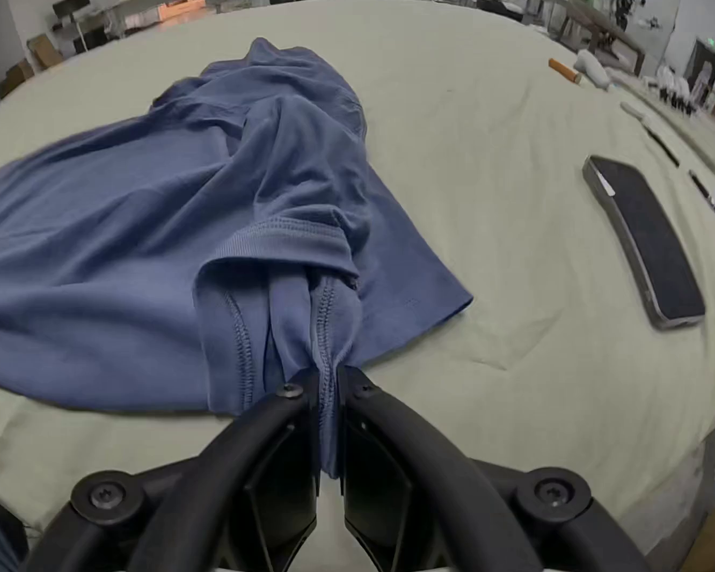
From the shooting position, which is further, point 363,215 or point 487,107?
point 487,107

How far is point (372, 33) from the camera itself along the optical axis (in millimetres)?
393

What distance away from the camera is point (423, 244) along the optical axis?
0.142 m

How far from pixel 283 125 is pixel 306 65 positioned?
0.573 feet

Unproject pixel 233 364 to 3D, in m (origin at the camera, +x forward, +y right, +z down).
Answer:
(0.109, -0.047, 0.031)

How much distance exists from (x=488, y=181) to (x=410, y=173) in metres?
0.060

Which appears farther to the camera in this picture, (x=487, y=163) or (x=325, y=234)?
(x=487, y=163)

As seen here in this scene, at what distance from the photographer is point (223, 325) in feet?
0.369

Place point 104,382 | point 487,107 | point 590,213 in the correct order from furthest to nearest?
point 487,107
point 590,213
point 104,382

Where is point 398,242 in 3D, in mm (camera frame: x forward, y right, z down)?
(141, 19, -20)

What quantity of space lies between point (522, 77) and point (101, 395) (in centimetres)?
54.5

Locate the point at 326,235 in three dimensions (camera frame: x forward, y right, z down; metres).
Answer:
(0.125, -0.013, -0.021)

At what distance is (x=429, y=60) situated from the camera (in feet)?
1.065

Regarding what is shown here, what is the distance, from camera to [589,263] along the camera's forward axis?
0.169 meters

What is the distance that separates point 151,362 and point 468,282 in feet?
0.530

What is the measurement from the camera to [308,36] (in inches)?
14.91

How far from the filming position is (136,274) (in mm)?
128

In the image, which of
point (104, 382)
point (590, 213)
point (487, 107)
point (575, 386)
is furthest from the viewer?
point (487, 107)

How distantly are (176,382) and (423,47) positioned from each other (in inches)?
19.66

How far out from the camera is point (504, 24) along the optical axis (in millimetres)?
577

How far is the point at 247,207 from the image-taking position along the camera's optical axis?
0.148 metres

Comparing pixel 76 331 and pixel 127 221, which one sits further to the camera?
pixel 127 221

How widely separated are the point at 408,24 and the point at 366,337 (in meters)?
0.631
